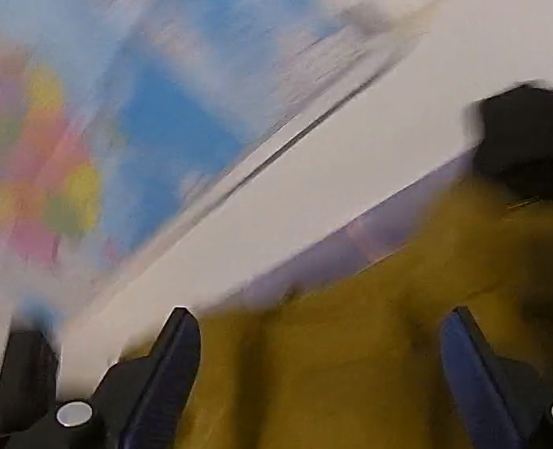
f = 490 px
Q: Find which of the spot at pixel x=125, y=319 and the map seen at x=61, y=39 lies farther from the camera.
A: spot at pixel x=125, y=319
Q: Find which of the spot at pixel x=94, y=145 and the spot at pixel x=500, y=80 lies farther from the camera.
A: spot at pixel x=94, y=145
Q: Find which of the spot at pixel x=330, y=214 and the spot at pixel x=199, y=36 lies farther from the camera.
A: spot at pixel x=330, y=214
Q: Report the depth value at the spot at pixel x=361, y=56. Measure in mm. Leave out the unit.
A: 325
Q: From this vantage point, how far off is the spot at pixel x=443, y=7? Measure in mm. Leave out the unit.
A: 283
